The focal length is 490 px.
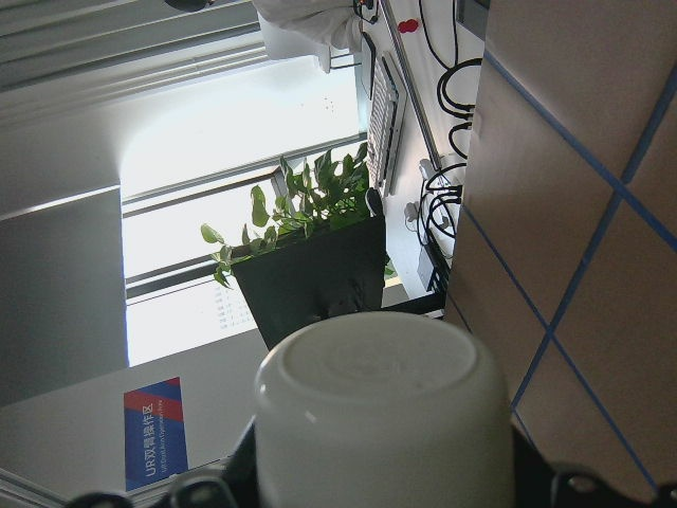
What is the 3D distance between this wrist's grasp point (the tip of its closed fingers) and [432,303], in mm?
991

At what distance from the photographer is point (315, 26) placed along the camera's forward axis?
1501 mm

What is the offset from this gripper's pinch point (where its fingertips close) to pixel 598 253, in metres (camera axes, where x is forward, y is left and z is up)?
(0.304, -0.231, 0.058)

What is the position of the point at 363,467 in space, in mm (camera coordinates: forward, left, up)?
(93, -4, -40)

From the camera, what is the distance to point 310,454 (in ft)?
0.313

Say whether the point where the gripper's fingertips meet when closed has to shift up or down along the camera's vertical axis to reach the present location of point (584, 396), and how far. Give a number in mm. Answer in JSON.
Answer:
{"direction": "down", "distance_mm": 105}

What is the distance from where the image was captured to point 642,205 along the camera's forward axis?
392 mm

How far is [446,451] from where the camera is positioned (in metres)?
0.097

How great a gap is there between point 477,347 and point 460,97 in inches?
28.16

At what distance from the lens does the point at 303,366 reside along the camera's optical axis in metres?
0.110

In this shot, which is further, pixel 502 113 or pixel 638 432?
pixel 502 113

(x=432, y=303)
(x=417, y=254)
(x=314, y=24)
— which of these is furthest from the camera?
(x=314, y=24)

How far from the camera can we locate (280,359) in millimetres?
113

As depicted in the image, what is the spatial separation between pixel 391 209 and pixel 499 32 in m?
0.937

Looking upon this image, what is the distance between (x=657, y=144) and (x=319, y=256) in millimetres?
702

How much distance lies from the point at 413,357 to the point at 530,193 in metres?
0.483

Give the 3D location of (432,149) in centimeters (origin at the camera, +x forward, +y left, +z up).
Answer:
(93.1, -17.3, 19.7)

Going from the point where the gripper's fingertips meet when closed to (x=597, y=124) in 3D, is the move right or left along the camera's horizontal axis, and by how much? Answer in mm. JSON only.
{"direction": "right", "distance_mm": 204}

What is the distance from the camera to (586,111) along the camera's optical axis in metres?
0.423

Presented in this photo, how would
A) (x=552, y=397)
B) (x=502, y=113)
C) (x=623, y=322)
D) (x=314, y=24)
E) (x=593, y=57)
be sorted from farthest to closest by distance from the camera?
(x=314, y=24)
(x=552, y=397)
(x=502, y=113)
(x=623, y=322)
(x=593, y=57)

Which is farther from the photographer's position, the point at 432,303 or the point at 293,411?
the point at 432,303

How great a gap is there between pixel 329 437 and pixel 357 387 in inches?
0.51

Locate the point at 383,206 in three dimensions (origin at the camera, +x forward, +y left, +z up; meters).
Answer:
(1.544, -0.134, 0.148)

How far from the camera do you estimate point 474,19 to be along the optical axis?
2.109 feet

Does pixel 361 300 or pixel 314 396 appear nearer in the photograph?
pixel 314 396

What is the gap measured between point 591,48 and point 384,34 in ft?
2.440

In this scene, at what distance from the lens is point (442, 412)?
0.327 feet
